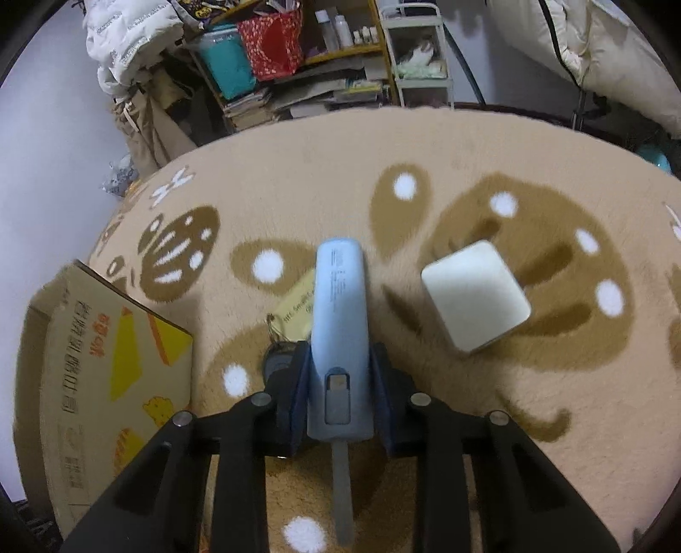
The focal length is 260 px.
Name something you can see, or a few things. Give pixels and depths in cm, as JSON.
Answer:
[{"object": "white square charger", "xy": [475, 295], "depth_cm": 11.8}, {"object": "yellow tag", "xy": [294, 310], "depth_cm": 15.8}, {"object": "light blue power bank", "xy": [339, 323], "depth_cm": 12.5}, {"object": "patterned carpet", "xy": [468, 170], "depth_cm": 18.4}]

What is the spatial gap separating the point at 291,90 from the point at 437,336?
1.063m

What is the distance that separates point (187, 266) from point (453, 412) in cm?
22.6

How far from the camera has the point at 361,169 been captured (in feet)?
0.704

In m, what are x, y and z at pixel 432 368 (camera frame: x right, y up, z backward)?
(0.049, -0.045, -0.127)

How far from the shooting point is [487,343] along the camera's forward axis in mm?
111

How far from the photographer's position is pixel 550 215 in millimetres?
141

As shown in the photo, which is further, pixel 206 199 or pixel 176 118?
pixel 176 118

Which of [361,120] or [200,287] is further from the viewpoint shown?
[361,120]

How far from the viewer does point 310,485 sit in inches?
4.31

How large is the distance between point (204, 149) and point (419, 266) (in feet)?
1.389

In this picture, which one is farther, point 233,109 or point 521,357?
point 233,109

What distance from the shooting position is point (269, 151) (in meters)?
0.282

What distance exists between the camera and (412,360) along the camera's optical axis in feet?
0.433

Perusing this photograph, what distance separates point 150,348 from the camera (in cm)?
12.6

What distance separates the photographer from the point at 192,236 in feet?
0.738

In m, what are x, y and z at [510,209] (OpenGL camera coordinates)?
(0.123, 0.052, -0.154)

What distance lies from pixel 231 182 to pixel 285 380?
24.5 centimetres
